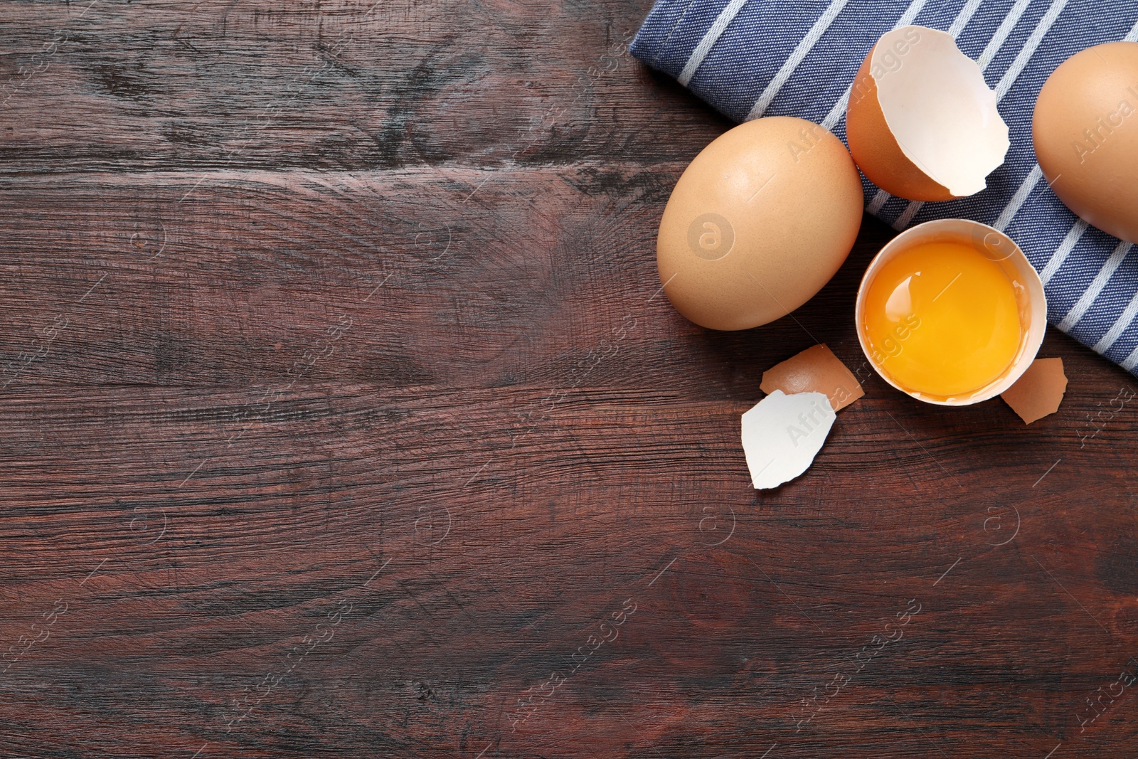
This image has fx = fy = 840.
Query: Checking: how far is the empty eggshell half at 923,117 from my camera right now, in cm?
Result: 19.6
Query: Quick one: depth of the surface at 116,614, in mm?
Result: 217
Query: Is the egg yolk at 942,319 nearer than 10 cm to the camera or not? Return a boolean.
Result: false
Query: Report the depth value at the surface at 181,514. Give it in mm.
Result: 218
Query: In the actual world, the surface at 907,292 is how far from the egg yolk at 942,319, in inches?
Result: 0.4
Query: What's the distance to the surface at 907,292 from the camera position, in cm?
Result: 20.2
